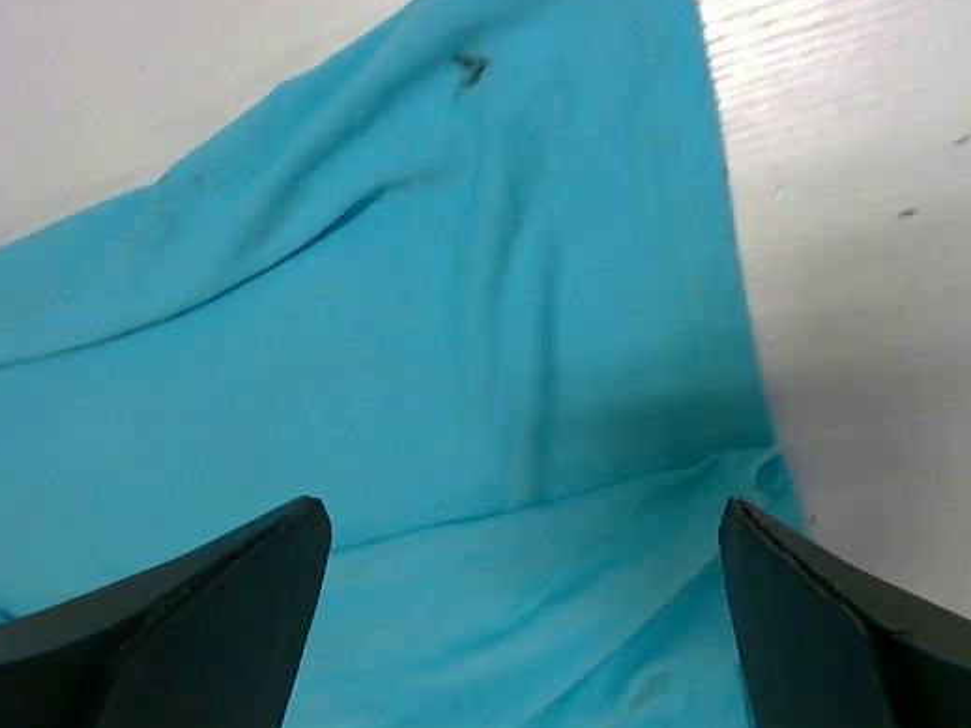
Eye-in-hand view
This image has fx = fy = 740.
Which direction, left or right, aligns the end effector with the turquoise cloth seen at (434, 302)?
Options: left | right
left
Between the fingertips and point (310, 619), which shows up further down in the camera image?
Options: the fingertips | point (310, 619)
point (310, 619)
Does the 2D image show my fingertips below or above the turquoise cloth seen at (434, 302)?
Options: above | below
below
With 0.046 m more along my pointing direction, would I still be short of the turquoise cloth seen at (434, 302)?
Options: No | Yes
Yes
